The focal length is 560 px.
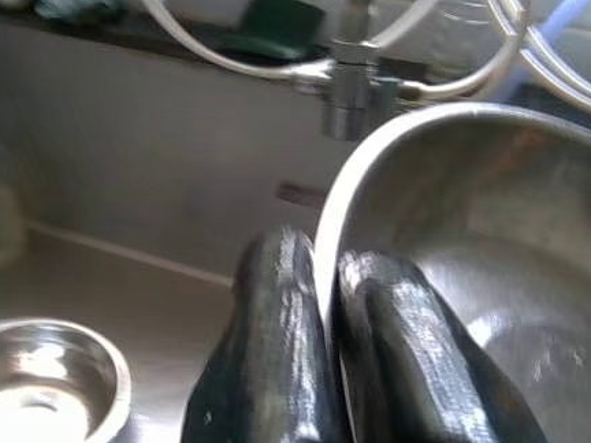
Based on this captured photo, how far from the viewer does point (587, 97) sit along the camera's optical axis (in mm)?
370

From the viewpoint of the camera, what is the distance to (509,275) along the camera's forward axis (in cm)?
17.3

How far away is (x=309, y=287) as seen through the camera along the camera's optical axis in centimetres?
7.6

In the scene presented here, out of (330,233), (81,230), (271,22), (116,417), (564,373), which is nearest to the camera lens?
(330,233)

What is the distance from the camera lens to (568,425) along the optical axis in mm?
148

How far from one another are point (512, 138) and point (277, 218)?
35.1 centimetres

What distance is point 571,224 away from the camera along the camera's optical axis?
0.18 metres

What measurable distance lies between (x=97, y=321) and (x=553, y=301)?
43.0 centimetres

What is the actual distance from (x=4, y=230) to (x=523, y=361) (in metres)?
0.51

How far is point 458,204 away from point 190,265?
43.5 cm

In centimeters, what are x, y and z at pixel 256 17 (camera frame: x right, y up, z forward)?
(-3.3, 16.8, 45.3)

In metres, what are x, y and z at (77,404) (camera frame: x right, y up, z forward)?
(-0.178, -0.149, 0.427)

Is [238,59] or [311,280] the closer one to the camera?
[311,280]

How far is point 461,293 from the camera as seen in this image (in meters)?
0.16

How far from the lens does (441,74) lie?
429 mm

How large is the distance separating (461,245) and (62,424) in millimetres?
368

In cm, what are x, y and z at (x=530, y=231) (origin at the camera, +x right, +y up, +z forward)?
(7.3, -0.3, 17.7)

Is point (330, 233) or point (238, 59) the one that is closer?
point (330, 233)

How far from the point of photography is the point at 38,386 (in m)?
0.43

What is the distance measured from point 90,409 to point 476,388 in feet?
1.40

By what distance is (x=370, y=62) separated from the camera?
29.6 centimetres

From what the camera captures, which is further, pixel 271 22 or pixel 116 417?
pixel 271 22

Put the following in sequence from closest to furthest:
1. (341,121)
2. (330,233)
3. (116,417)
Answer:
(330,233) < (341,121) < (116,417)
